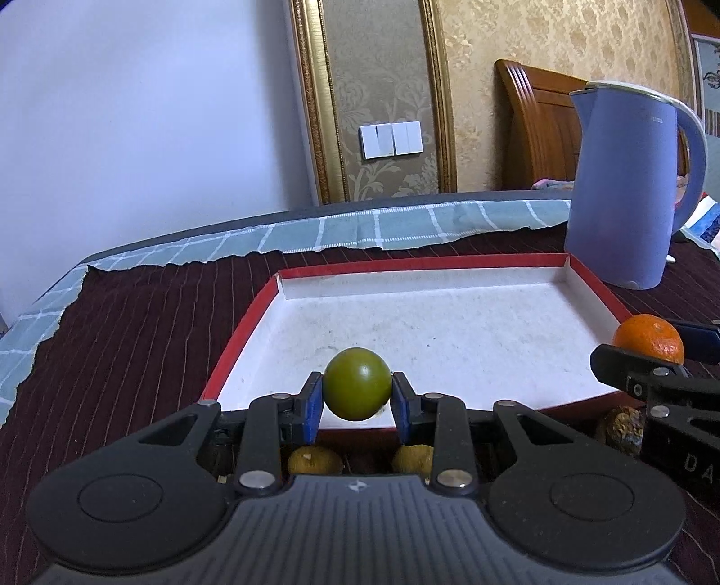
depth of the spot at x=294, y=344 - 28.8 centimetres
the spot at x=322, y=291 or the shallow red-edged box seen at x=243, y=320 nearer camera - the shallow red-edged box seen at x=243, y=320
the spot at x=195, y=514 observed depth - 4.6 centimetres
